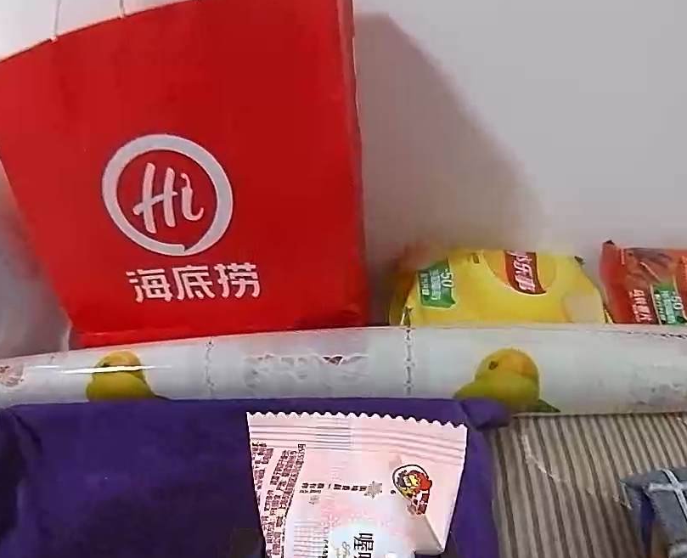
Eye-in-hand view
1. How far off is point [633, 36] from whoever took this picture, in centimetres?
34.5 cm.
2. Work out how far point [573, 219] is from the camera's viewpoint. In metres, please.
0.434 m.
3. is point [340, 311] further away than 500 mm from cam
No.
